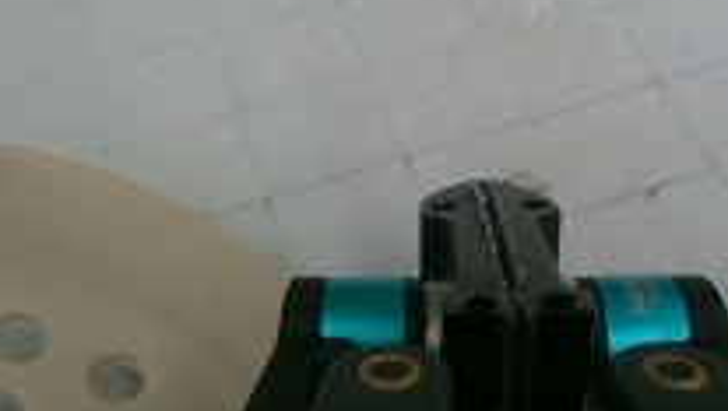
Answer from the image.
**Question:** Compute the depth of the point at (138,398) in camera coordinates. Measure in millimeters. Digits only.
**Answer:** 108

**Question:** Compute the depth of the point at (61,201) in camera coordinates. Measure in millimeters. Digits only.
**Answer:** 105

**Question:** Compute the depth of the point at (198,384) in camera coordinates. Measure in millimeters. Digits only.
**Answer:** 97

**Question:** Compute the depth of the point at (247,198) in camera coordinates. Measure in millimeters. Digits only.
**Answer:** 126

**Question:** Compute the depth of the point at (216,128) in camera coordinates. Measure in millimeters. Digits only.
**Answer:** 134

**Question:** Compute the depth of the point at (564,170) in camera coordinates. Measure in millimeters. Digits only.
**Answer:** 124

